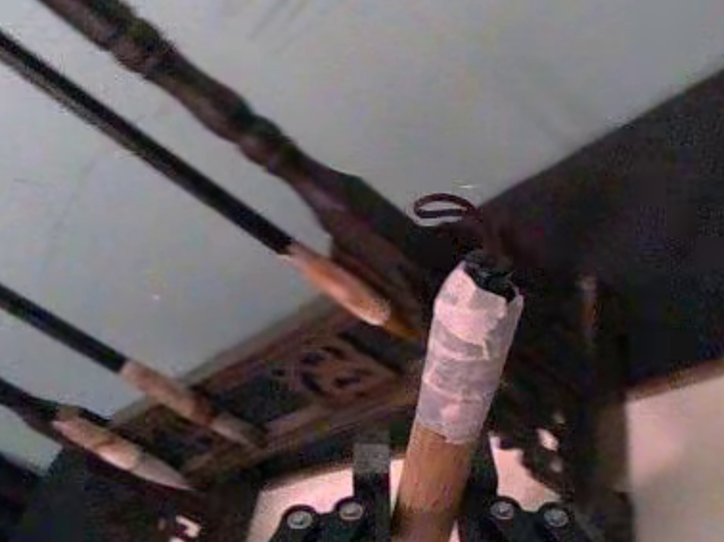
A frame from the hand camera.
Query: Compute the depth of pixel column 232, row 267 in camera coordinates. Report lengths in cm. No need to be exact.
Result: 55cm
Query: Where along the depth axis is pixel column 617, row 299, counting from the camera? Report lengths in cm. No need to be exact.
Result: 30cm
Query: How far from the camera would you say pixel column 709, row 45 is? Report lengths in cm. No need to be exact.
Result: 32cm
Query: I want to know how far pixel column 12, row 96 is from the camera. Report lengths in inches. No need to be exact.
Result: 18in
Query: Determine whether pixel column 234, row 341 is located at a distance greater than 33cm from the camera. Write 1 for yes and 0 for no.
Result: 1
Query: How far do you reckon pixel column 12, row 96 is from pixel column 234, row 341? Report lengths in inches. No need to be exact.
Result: 10in
